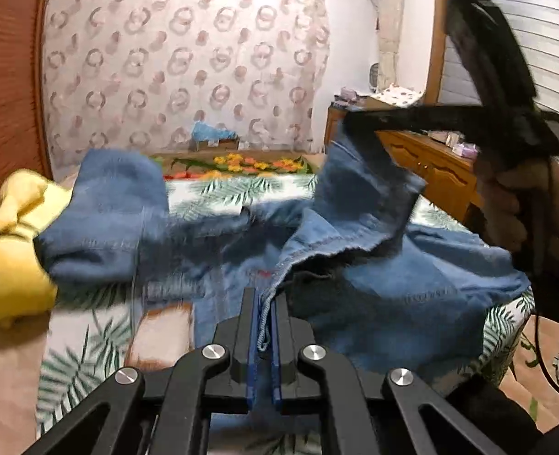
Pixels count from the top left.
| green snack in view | nope |
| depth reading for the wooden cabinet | 1.48 meters |
